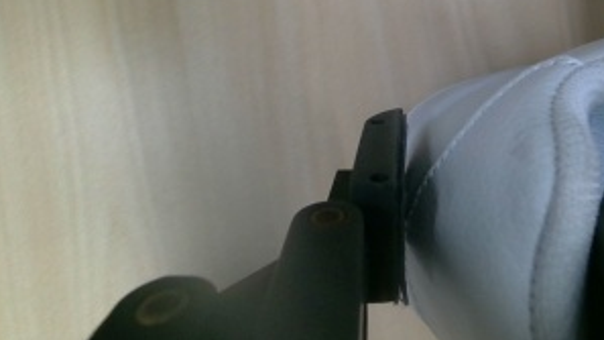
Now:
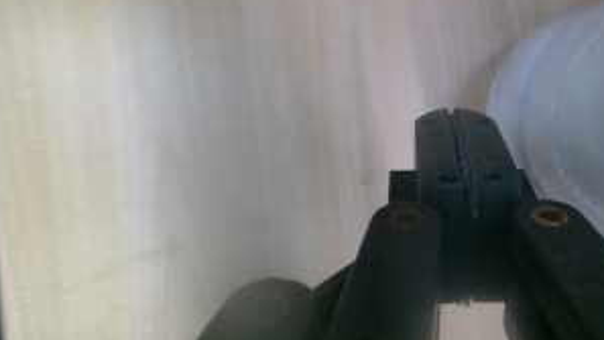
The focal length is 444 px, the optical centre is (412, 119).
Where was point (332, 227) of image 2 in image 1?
hidden
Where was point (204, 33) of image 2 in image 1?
[151, 101]
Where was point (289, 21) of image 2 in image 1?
[238, 85]
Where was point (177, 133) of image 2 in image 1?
[128, 205]
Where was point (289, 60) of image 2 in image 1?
[240, 124]
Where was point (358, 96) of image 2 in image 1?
[312, 158]
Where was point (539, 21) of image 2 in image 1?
[492, 71]
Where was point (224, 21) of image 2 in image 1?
[172, 88]
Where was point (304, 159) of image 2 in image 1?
[258, 225]
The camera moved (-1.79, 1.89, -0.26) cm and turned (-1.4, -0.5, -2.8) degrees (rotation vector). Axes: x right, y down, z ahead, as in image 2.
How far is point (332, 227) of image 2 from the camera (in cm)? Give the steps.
Match in image 1: hidden, so can't triangulate
Depth: about 18.2 cm
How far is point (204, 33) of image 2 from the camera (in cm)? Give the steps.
Match in image 1: (151, 101)
Lens distortion: small
Corrected for the turn = (151, 101) rotated by (1.4, 0.5, 2.8) degrees = (157, 78)
Shift in x = 157 - 204 = -47 px
Pixels from centre = 157 - 412 = -255 px
Depth = (focal length * move right - pixels from centre * move ahead) / shift = (444 * (-1.79) - (-255) * (-0.26)) / (-47) = (-794.76 - 66.3) / (-47) = -861.06 / (-47) = 18.3 cm
